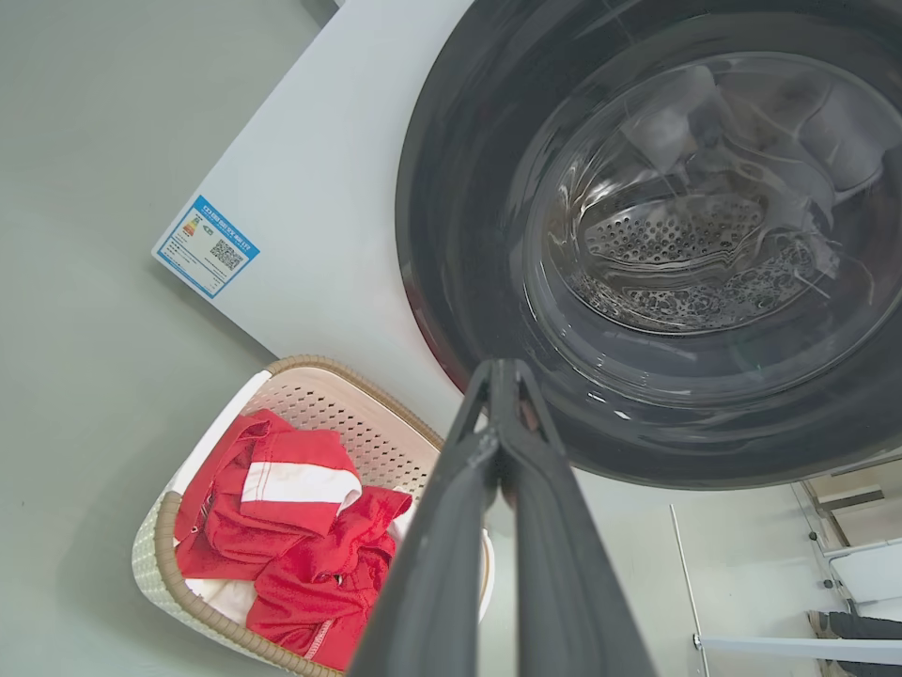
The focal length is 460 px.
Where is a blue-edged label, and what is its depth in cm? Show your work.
Location: (208, 250)
Edge pixels: (177, 223), (234, 275)
Span in the image = √((234 − 177)² + (275 − 223)²) = 77 px
Physical span ≈ 7.4 cm
Distance from the camera = focal length × physical span / span in the image = 460 × 7.4 / 77 = 44.2 cm
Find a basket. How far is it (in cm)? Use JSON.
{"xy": [312, 391], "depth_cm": 46.0}
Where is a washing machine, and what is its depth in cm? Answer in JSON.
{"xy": [730, 205], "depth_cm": 36.7}
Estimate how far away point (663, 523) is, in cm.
147.4
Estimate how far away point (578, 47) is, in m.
0.274
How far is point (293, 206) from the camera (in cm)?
41.4
